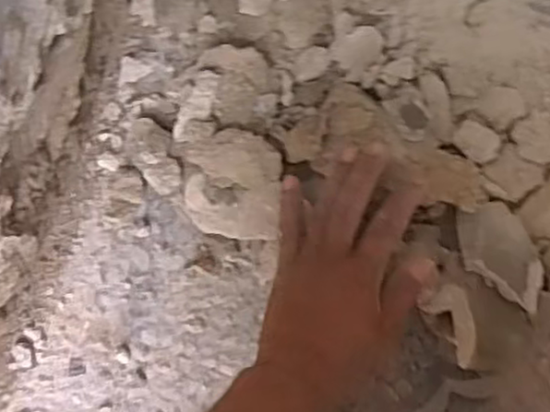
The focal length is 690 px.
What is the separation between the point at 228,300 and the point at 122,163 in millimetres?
143

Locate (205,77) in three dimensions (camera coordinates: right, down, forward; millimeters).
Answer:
(-54, -105, 561)

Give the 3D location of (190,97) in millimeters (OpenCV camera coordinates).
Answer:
(-66, -90, 563)

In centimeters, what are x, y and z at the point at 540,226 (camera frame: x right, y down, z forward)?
(21.1, 1.6, 52.9)

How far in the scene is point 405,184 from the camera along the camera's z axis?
507 millimetres

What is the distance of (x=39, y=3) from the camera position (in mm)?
421

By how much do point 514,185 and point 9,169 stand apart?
1.222 feet

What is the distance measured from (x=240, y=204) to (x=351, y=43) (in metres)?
0.156

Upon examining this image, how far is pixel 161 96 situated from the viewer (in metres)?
0.588

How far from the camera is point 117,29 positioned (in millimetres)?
587

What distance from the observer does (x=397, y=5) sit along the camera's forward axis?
21.40 inches

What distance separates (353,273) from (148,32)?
0.903ft

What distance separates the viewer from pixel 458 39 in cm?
55.0

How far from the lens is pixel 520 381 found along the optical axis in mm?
545

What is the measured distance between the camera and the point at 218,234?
1.880 feet

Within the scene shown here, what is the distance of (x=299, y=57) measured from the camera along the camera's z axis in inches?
22.30
